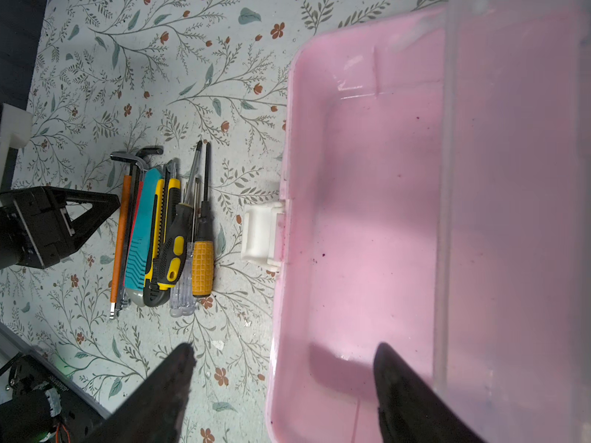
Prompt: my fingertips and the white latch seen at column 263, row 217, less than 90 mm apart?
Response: No.

